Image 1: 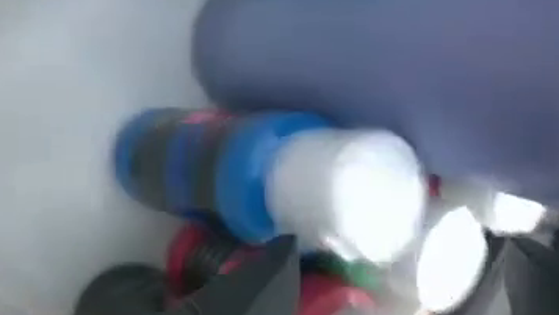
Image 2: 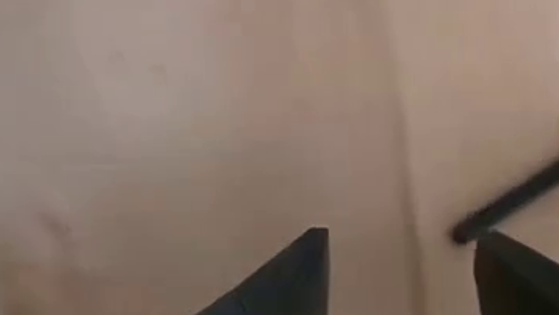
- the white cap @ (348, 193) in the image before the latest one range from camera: 0.10 m.
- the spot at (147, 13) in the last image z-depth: 0.12 m.
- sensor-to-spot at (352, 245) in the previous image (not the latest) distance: 0.10 m.
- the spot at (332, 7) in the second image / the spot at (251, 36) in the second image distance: 0.02 m.
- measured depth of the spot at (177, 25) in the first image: 0.18 m.
